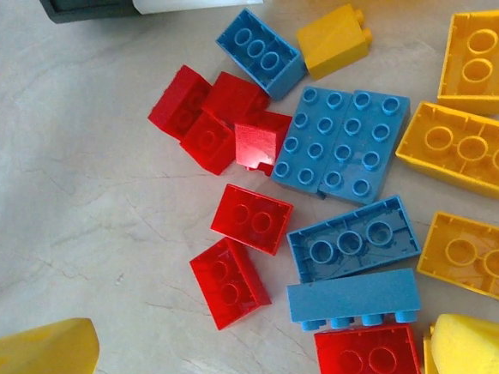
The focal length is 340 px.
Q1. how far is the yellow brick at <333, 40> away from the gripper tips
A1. 190 mm

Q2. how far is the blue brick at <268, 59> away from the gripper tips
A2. 190 mm

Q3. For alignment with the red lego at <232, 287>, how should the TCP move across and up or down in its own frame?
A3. left by 18 mm, down by 65 mm

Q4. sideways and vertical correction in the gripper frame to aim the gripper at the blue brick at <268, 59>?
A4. right by 5 mm, up by 62 mm

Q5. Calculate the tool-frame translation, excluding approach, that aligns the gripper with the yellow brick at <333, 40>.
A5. right by 46 mm, up by 73 mm

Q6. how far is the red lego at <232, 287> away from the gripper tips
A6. 118 mm

